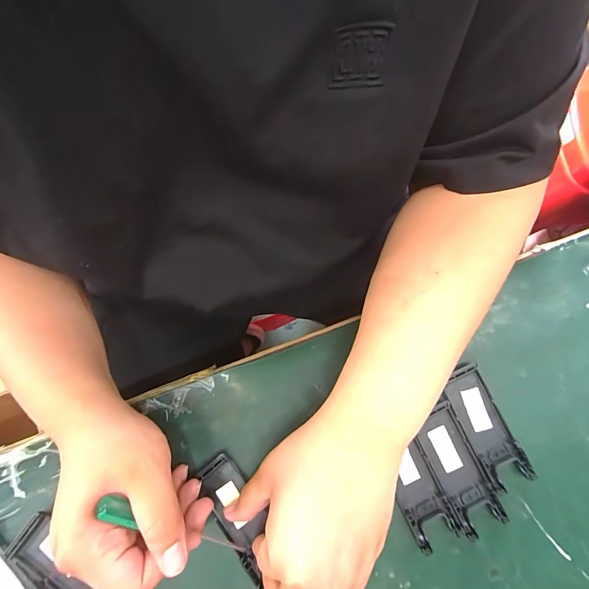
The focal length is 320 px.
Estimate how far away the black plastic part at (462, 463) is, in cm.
27.4
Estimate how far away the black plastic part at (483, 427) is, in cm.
28.0
